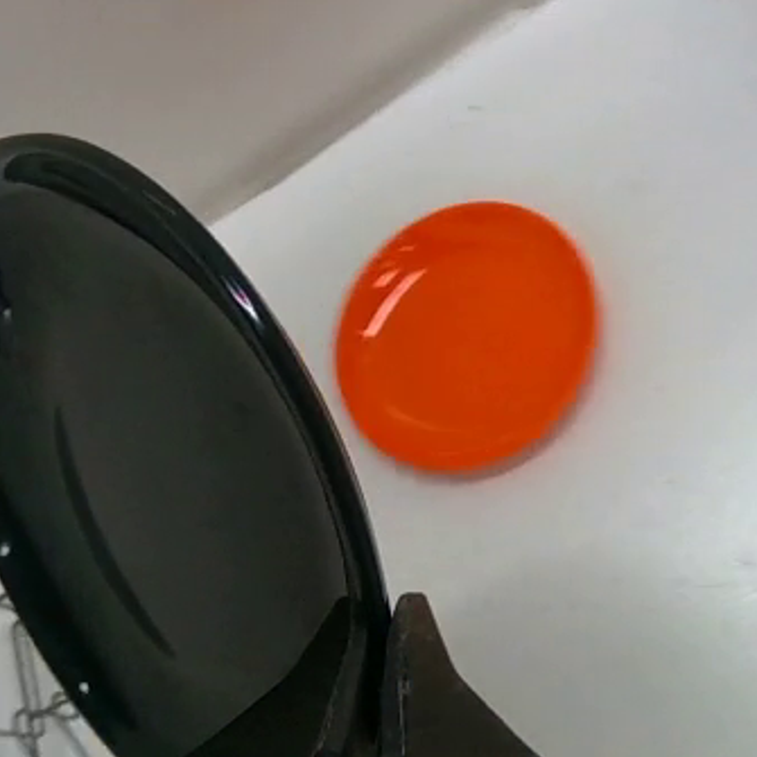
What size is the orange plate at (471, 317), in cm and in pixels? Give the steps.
True size ~ 14.9 cm
Edges: (433, 468), (499, 205)
Apparent size = sqrt((499 - 433)**2 + (468 - 205)**2) = 271 px
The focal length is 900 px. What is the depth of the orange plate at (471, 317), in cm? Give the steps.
Depth = focal length * true size / apparent size = 900 * 14.9 / 271 = 49.5 cm
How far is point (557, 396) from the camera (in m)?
0.45
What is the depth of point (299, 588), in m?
0.17
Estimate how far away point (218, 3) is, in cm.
45.2
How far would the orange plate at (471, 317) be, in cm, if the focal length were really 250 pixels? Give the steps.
Depth = focal length * true size / apparent size = 250 * 14.9 / 271 = 13.7 cm
